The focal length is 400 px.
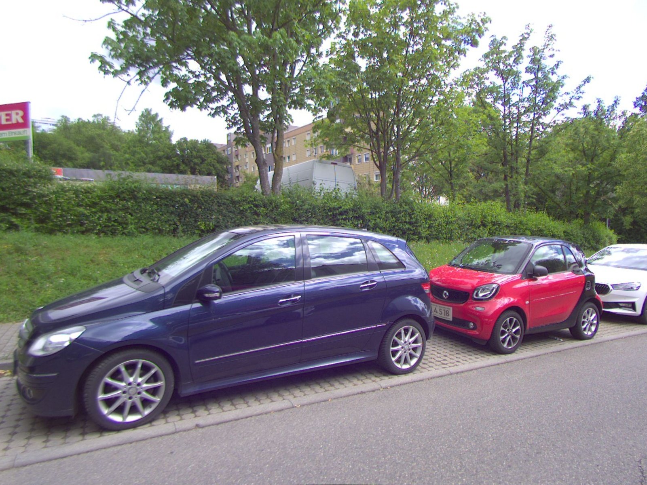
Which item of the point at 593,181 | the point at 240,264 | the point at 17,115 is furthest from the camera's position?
the point at 593,181

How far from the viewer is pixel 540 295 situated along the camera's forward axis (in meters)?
5.52

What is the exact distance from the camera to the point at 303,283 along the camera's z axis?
3.81 meters

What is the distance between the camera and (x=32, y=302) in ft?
20.2

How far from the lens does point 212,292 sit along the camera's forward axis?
333cm

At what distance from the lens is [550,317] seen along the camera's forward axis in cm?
569

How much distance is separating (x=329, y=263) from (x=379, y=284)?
1276mm

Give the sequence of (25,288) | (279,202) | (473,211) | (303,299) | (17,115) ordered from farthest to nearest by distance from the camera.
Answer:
(473,211) > (279,202) > (17,115) > (25,288) > (303,299)

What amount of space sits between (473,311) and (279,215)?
21.2ft

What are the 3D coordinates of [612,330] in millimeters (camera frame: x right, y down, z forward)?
(4951, 1449, 6585)

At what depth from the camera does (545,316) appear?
5588mm

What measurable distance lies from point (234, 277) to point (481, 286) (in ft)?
11.2

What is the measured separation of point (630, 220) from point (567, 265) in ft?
101

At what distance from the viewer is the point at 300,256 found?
13.1 feet

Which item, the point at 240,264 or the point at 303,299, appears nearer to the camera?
the point at 303,299

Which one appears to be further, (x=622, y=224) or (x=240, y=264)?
(x=622, y=224)

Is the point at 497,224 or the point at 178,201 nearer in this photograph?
the point at 178,201

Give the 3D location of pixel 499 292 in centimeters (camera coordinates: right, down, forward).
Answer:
(237, 64, 526)

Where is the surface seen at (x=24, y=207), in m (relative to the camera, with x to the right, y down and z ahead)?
(-5.90, -0.67, 8.18)

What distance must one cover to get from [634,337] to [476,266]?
2.98 m

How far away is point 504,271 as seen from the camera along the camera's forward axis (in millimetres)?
5457

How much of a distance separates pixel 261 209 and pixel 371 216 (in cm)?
381

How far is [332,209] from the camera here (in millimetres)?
11551
